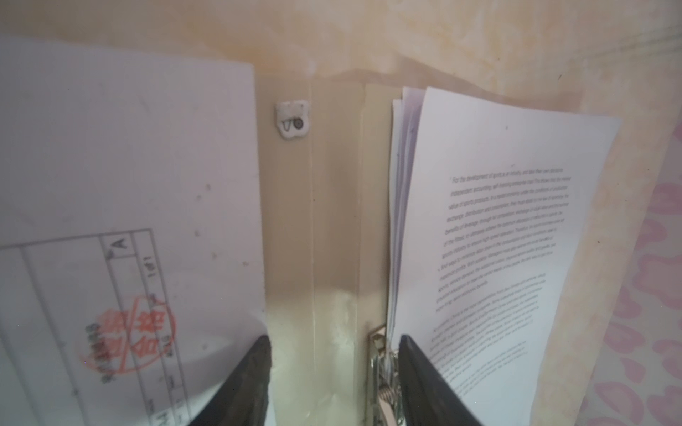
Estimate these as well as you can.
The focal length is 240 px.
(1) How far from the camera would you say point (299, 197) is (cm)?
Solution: Looking through the camera, point (299, 197) is about 8.8 cm away.
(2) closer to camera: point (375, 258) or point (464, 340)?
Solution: Comparing point (375, 258) and point (464, 340), the smaller distance from the camera belongs to point (375, 258).
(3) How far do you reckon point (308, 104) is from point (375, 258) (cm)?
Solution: The segment joining point (308, 104) and point (375, 258) has a length of 6.8 cm.
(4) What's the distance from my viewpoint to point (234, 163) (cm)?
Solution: Seen from the camera, point (234, 163) lies at a depth of 7.5 cm.
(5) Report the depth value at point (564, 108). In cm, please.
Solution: The z-distance from the camera to point (564, 108) is 18.2 cm.
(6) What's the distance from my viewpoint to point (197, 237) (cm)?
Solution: The depth of point (197, 237) is 7.3 cm.
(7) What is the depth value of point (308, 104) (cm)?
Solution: Point (308, 104) lies at roughly 8.4 cm from the camera.
